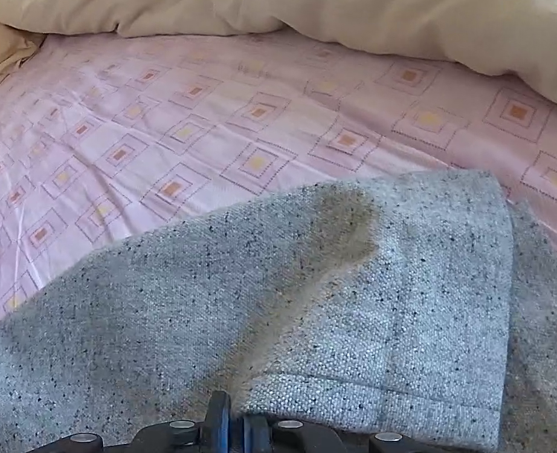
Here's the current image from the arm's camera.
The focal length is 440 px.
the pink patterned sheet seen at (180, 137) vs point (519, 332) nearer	point (519, 332)
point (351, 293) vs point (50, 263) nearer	point (351, 293)
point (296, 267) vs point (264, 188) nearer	point (296, 267)
